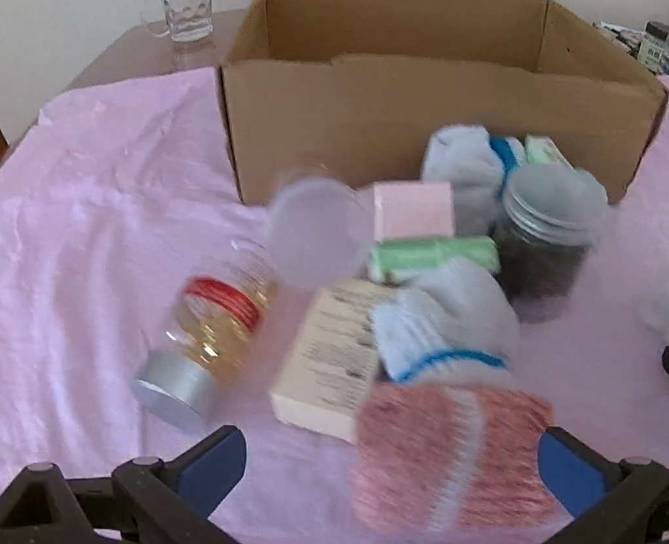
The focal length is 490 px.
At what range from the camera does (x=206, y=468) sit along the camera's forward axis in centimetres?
11.0

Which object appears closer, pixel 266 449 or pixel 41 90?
pixel 266 449

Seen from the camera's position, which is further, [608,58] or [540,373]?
[608,58]

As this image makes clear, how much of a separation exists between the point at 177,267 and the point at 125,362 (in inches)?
2.85

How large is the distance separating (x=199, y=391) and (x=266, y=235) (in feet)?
0.253

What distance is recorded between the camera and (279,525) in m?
0.184

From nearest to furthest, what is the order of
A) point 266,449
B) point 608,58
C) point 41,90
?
point 266,449 < point 608,58 < point 41,90

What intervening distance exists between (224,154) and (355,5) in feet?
0.632

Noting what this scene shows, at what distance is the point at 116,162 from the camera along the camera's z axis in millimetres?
380

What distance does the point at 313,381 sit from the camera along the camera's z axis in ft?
0.682

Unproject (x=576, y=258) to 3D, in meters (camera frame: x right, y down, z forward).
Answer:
(0.118, -0.008, 0.219)

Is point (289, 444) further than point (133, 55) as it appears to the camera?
No

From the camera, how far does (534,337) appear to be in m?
0.247

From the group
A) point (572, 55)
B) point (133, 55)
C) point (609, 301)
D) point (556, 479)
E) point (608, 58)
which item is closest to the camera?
point (556, 479)

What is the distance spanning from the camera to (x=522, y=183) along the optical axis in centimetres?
22.4

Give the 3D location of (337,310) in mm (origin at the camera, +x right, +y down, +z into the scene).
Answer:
(1, 18, 235)

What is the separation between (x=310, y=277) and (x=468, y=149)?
11.2cm

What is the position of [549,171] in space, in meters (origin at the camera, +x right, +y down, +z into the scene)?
(0.109, -0.054, 0.229)

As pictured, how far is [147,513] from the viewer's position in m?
0.073

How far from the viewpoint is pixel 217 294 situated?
0.219m

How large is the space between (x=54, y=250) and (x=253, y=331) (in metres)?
0.190

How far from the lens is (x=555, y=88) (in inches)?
10.07

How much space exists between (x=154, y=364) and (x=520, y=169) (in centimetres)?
19.8
